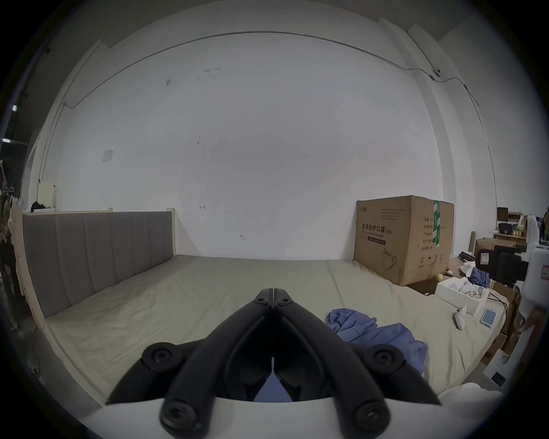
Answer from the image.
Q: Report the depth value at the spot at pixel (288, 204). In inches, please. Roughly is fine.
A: approx. 48 inches
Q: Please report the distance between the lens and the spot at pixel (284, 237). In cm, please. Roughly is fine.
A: approx. 123 centimeters
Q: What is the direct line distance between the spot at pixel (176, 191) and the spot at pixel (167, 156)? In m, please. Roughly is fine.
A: approx. 0.34 meters
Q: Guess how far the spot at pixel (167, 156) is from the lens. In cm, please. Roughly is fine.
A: approx. 116 centimeters
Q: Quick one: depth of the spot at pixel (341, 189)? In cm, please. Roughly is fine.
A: approx. 123 centimeters
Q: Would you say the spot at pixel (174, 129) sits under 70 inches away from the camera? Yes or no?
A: yes
